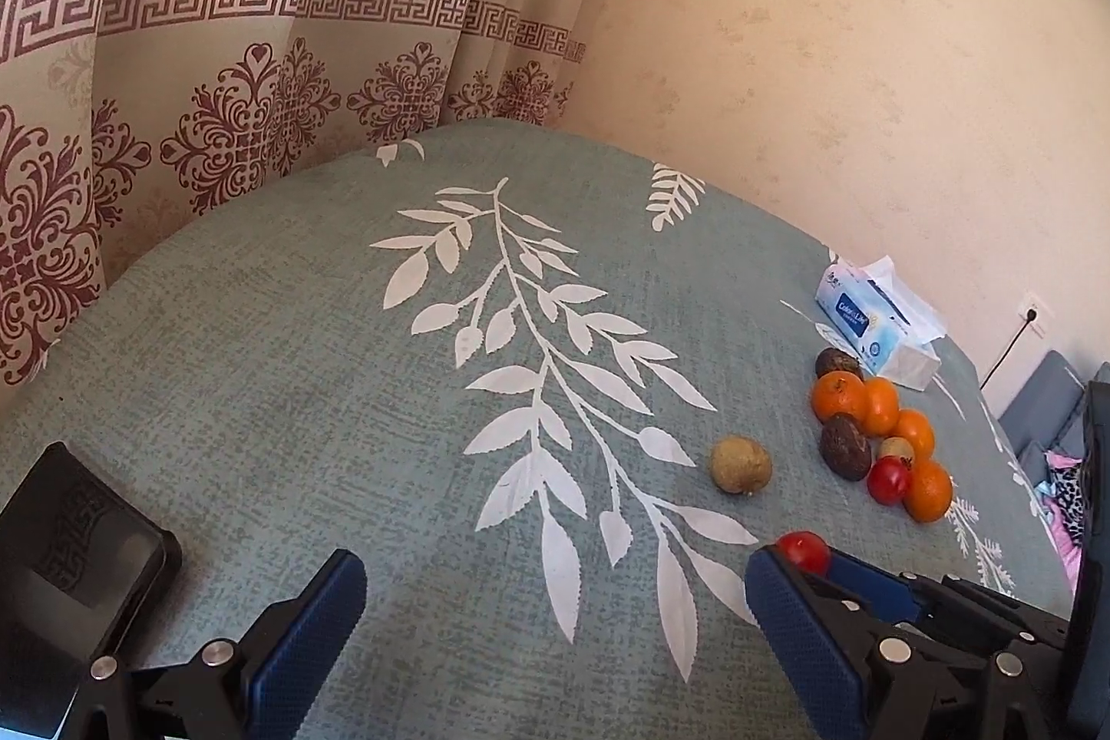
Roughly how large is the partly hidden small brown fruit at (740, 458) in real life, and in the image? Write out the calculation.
True span ≈ 2.5 cm
Endpoints: (740, 435), (740, 493)
Span in pixels = 493 − 435 = 58 px
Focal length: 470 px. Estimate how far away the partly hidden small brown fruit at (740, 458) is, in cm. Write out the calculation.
Depth = focal length × true span / span in pixels = 470 × 2.5 / 58 = 20.3 cm
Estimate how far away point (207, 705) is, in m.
0.048
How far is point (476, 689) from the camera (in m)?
0.117
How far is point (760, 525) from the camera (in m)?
0.197
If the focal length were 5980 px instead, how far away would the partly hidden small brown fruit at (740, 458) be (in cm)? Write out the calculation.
Depth = focal length × true span / span in pixels = 5980 × 2.5 / 58 = 257.8 cm
